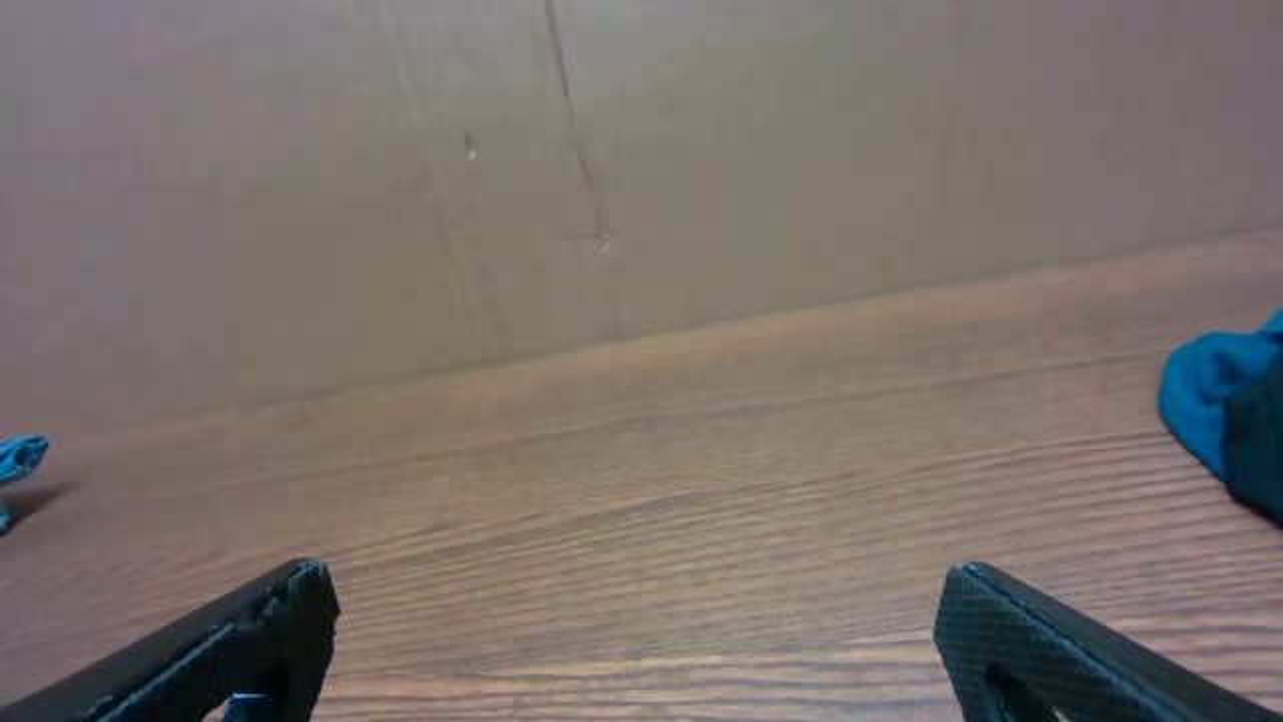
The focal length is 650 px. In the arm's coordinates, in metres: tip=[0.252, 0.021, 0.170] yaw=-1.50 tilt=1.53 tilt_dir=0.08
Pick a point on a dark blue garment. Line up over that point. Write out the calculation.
Dark blue garment: at (1223, 359)
Going straight down, the gripper lands: below the picture
Gap right in the picture ≈ 0.305 m
Gap up in the picture ≈ 0.264 m
Picture right, in the arm's axes = (cos(yaw), sin(yaw)) = (cos(-1.50), sin(-1.50)) = (0.071, -0.997)
Picture up, in the arm's axes = (-sin(yaw), cos(yaw)) = (0.997, 0.071)
Move = gap right · picture right + gap up · picture up = 0.305 · (0.071, -0.997) + 0.264 · (0.997, 0.071) = (0.285, -0.285) m
Goal = tip + move = (0.252, 0.021) + (0.285, -0.285) = (0.537, -0.264) m
Length of the move = √(0.285² + (-0.285)²) = 0.403 m
Lined up to begin with (within 0.02 m)? 0.403 ≥ 0.02, so no
